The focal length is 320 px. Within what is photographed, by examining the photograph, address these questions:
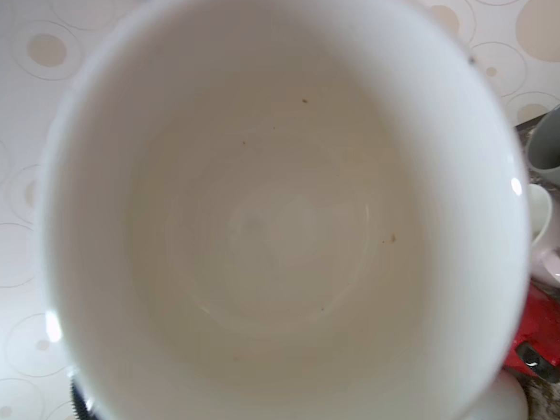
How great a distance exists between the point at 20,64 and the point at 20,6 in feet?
0.331

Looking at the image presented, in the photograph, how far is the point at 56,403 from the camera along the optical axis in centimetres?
65.2

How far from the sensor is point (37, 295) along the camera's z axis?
669 mm

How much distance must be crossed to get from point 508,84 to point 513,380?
0.427m

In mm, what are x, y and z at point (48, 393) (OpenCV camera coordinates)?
(-400, 309, 652)

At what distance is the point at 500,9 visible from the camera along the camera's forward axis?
394mm

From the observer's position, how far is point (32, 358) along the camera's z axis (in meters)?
0.657

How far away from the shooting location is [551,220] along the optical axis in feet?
0.802

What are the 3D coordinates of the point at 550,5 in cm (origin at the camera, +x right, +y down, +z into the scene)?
(33.3, -23.9, 35.2)

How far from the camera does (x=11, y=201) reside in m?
0.682

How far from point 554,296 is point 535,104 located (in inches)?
12.82

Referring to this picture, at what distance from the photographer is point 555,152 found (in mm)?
288

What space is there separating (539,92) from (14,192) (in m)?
0.908

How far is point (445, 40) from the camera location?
48mm

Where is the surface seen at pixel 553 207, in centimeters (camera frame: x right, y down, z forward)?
(24.8, -0.4, 24.8)

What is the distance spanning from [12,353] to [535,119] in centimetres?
97.3

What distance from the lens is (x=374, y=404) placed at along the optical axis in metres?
0.063
